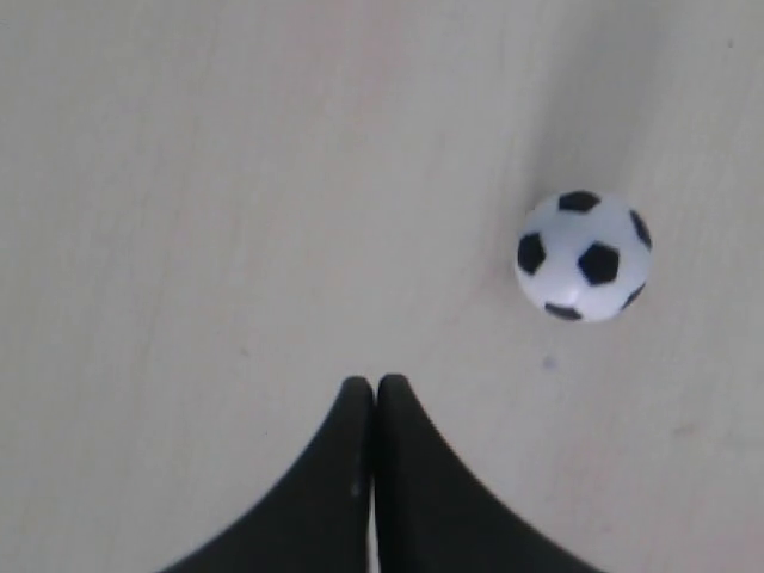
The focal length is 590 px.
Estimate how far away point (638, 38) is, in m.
0.179
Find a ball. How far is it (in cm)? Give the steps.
Pixel: (584, 256)
Endpoints: (572, 320), (595, 194)
Span in the image = √((595 − 572)² + (320 − 194)²) = 128 px
Actual span ≈ 3.3 cm
Distance = focal length × actual span ÷ span in the image = 590 × 3.3 ÷ 128 = 15.2 cm
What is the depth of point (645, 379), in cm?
19.1
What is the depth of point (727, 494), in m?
0.200
